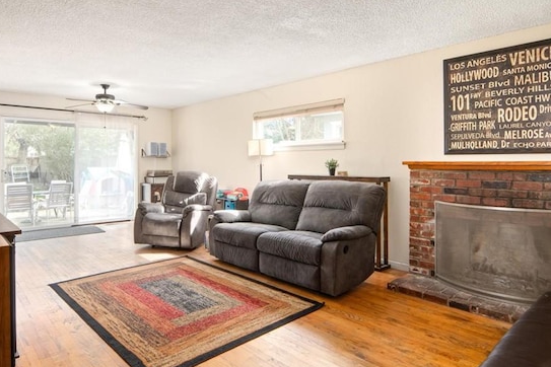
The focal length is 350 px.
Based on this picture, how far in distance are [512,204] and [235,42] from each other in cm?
280

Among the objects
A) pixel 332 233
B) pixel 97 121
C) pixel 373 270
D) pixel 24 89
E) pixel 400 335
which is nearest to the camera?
pixel 400 335

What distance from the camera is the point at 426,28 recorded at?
2984 millimetres

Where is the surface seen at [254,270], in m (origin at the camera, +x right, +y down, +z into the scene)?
(-0.22, 0.88, 3.55)

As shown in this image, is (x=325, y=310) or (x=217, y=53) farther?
(x=217, y=53)

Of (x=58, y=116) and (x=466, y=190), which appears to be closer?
(x=466, y=190)

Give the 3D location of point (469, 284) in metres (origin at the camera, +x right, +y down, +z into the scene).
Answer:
(1.69, 0.88, 3.14)

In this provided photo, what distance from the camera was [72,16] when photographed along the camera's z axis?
8.58ft

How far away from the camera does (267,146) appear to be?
4875 mm

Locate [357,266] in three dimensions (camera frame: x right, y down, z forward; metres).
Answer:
(0.73, 0.74, 3.16)

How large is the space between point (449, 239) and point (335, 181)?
1.19 m

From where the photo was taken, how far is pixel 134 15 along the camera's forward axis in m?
2.62

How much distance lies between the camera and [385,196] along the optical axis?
11.4ft

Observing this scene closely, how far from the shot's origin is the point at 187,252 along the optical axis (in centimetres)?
441

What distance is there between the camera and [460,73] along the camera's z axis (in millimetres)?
3362

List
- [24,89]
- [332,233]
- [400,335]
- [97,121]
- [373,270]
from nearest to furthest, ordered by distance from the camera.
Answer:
1. [400,335]
2. [332,233]
3. [373,270]
4. [24,89]
5. [97,121]

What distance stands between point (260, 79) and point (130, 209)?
3874 mm

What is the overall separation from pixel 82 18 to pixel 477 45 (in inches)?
137

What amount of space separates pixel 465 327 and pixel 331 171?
2.12 meters

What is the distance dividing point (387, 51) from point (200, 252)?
10.5 feet

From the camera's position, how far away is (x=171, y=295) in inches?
117

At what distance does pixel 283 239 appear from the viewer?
3225 millimetres

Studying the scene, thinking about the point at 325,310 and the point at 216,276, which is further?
the point at 216,276
